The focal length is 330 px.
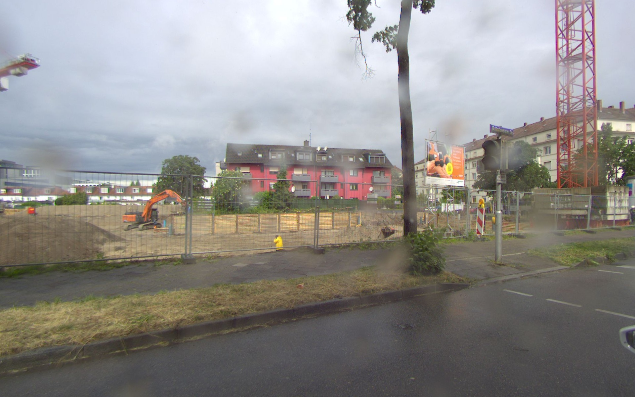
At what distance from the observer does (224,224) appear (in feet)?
138

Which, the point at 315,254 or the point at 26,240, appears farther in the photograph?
the point at 26,240

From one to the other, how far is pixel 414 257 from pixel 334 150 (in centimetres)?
6475

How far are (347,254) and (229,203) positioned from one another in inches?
1486

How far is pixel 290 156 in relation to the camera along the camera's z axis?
64.5 m

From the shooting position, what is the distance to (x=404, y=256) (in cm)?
655

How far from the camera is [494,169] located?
8409mm

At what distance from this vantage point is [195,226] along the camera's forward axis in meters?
40.4

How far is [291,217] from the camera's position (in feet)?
154

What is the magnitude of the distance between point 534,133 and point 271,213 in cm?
5868

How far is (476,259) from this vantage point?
8231 mm

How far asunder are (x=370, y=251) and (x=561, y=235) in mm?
10481

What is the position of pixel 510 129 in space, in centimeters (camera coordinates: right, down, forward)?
(501, -179, 854)

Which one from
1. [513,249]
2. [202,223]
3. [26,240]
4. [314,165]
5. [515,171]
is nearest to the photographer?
[513,249]

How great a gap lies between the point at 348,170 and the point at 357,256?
58.6 m

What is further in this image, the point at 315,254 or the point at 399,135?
the point at 315,254

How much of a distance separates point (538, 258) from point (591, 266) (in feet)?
3.76

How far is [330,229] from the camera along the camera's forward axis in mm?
43989

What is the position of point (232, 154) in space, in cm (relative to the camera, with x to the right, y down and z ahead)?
(-1661, -841, 6170)

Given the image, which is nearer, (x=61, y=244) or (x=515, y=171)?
(x=61, y=244)

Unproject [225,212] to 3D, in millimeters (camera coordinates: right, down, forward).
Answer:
(-12436, 1405, 42625)

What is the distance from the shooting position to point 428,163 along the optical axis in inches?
605

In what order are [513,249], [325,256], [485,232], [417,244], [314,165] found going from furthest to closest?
[314,165]
[485,232]
[513,249]
[325,256]
[417,244]
